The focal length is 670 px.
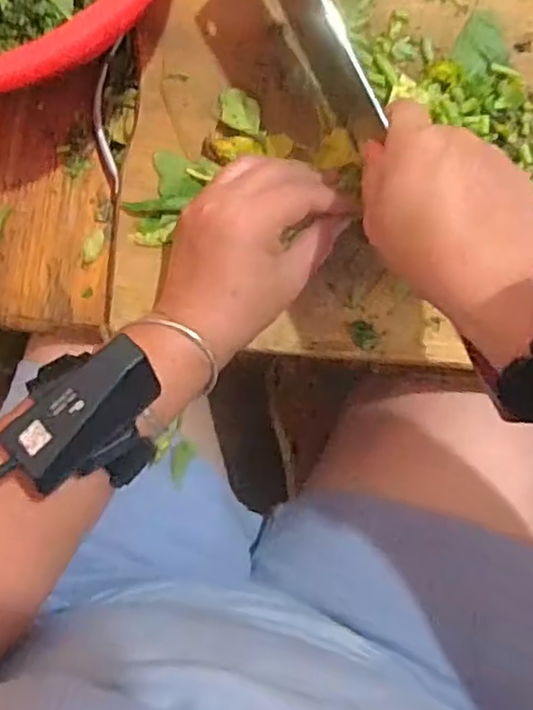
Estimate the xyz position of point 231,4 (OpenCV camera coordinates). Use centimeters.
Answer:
(-2.1, -22.5, 39.5)

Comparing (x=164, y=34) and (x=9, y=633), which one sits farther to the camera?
(x=164, y=34)

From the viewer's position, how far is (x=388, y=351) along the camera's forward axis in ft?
1.363

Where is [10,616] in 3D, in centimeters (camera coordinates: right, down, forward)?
(-11.2, 11.0, 30.5)

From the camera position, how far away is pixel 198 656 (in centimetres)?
32.5

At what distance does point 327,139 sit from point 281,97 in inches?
1.65

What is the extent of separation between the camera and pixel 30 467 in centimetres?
27.8

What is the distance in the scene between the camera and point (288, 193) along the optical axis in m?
0.352

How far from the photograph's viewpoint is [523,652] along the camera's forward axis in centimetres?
42.6

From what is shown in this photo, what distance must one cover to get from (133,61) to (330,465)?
0.308m

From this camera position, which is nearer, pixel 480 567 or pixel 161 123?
pixel 161 123

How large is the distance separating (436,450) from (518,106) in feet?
0.733

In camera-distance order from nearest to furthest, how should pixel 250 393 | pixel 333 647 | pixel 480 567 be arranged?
1. pixel 333 647
2. pixel 480 567
3. pixel 250 393

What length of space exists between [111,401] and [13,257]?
164 millimetres

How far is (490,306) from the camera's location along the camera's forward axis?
0.283 meters

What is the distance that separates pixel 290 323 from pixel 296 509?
16.0cm

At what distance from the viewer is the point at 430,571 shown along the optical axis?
1.454 ft

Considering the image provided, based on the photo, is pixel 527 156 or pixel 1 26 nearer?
pixel 1 26

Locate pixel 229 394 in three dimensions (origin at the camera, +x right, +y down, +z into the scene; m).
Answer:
(-0.052, 0.045, 0.908)

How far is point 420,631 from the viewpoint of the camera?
0.425m

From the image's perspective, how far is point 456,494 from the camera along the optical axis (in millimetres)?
458

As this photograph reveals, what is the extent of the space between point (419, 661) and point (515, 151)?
29.6 cm

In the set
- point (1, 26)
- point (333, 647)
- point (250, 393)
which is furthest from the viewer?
point (250, 393)
